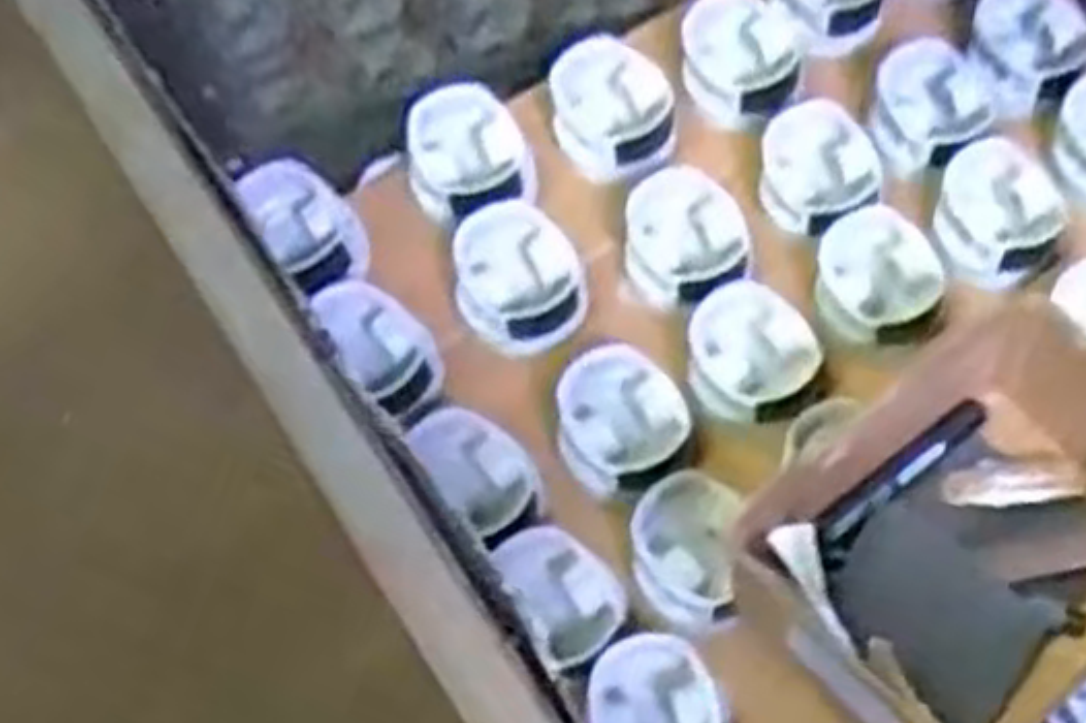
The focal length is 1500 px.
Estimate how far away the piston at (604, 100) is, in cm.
93.5
